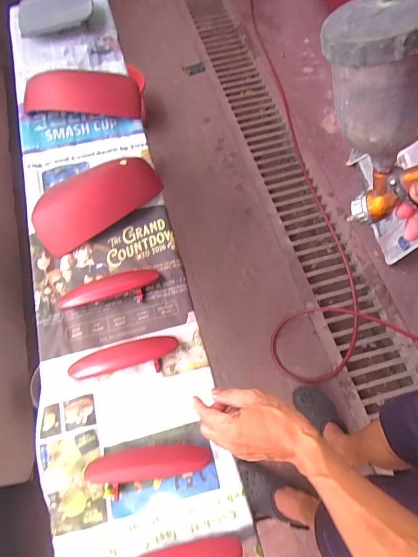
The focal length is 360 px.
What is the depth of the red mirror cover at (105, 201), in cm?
65.7
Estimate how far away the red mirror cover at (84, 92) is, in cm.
78.5
